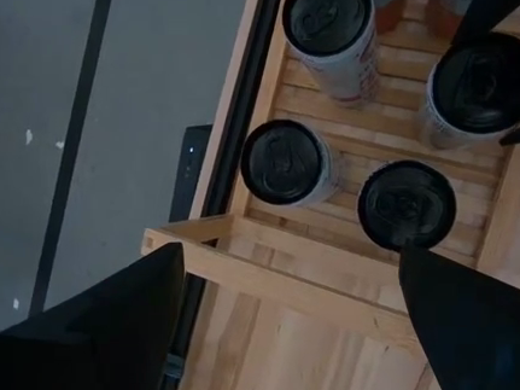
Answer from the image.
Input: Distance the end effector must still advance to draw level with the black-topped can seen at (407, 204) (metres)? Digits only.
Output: 0.114
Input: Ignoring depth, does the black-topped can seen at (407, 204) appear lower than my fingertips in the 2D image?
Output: no
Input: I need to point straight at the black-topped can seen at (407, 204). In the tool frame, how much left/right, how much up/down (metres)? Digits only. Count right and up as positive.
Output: [0.070, -0.025]
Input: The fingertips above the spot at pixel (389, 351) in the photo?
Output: yes
